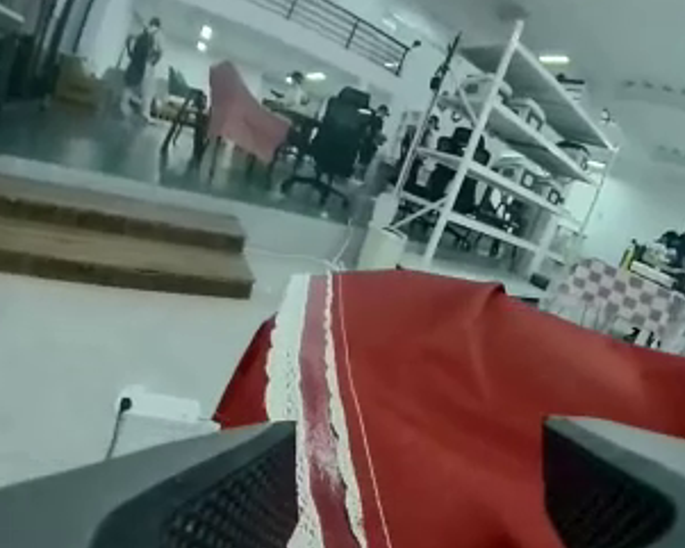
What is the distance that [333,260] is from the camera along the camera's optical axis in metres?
2.47

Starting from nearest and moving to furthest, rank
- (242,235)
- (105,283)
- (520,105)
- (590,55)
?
(105,283), (242,235), (520,105), (590,55)

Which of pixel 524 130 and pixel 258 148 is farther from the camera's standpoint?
pixel 258 148

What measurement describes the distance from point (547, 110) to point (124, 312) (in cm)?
329.0

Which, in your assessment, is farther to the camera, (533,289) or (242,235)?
(533,289)

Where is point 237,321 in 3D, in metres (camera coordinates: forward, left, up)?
(1.447, 0.435, -0.198)

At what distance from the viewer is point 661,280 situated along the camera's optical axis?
152.3 cm

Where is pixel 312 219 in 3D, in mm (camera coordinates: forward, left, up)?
(2342, 205, 367)

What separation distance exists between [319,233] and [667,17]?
334.5 cm

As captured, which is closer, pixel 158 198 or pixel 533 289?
pixel 158 198

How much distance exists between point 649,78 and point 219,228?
444.6 cm

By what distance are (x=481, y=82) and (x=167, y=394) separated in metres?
2.37

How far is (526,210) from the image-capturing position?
11.830ft

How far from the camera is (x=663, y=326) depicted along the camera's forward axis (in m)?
1.33

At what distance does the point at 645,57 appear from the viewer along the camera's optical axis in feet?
7.30

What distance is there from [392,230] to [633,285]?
5.219 ft

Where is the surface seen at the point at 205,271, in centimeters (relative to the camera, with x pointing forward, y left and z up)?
(156.9, 61.8, 0.7)

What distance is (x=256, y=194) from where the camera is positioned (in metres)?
2.50

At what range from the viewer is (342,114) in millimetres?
3177

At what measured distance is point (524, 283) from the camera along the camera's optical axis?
3298mm

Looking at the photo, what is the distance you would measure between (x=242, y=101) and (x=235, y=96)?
6.4 cm

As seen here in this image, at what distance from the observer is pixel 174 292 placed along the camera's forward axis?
1.49 meters

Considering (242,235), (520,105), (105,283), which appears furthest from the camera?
(520,105)
